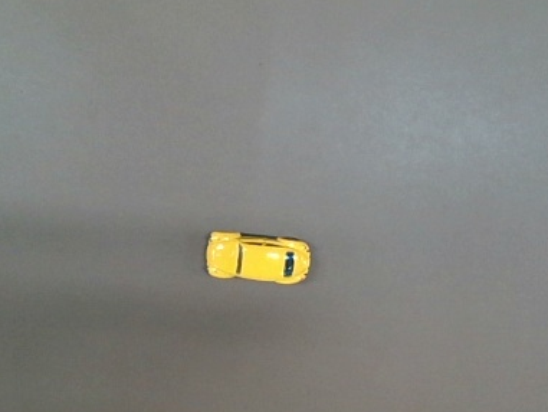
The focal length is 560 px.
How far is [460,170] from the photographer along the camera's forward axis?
56.4 cm

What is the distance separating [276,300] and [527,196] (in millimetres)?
283

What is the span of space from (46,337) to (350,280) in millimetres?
336

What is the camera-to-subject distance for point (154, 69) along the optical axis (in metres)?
0.59

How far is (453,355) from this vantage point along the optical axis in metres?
0.57

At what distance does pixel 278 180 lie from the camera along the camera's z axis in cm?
58.3

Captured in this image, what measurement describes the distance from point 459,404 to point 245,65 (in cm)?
42.4

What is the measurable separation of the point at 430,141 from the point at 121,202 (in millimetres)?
328

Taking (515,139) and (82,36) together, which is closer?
(515,139)

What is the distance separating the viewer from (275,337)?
1.946 feet

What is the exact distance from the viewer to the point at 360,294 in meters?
0.58

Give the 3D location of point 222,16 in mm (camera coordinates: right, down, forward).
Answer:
(-51, -190, 579)

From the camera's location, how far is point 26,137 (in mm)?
607

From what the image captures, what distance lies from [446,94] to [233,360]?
0.36 metres

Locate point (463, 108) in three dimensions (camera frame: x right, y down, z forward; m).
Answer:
(0.194, -0.099, 0.560)

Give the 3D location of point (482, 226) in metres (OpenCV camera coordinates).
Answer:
(0.218, 0.022, 0.565)

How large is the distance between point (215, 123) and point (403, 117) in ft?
0.63

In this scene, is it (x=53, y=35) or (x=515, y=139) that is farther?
(x=53, y=35)

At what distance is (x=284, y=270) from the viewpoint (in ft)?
1.81

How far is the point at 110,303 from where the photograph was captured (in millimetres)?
608

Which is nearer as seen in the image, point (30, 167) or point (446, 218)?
point (446, 218)
